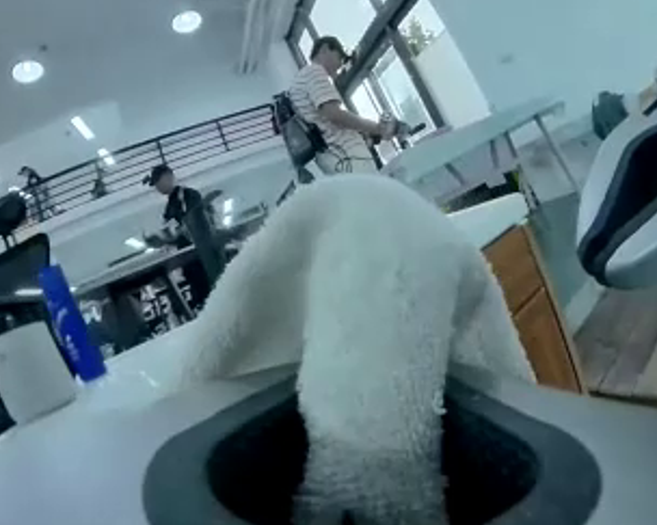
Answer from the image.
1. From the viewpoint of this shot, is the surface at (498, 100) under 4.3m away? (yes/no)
Yes.
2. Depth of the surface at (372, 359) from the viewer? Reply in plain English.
The surface at (372, 359) is at a depth of 0.08m.
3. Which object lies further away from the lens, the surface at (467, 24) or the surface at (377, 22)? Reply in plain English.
Of the pair the surface at (467, 24) and the surface at (377, 22), the one farther out is the surface at (377, 22).
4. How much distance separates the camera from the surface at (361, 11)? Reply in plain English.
The surface at (361, 11) appears at a camera distance of 3.77m.
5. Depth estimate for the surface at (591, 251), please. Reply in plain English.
The distance from the camera to the surface at (591, 251) is 0.13m.
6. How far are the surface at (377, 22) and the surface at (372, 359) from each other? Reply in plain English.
The real-world distance between the surface at (377, 22) and the surface at (372, 359) is approximately 4.78m.
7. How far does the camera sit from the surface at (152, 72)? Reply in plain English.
The distance between the lens and the surface at (152, 72) is 4.70m.
